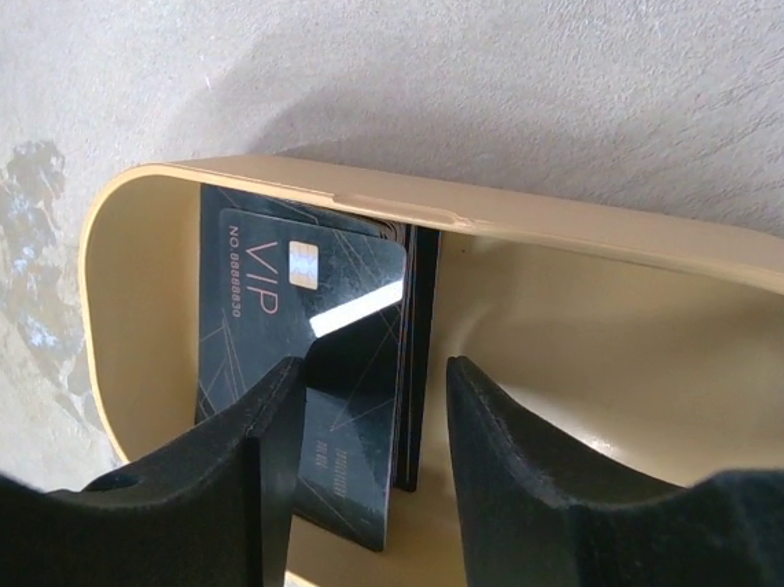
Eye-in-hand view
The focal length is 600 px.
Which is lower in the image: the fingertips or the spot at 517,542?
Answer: the spot at 517,542
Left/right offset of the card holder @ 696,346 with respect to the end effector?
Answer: 0.069 m to the right
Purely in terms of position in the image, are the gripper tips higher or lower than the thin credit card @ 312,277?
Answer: lower
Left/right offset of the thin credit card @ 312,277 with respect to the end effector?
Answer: 0.015 m to the left
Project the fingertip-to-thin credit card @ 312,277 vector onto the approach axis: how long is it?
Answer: about 0.012 m
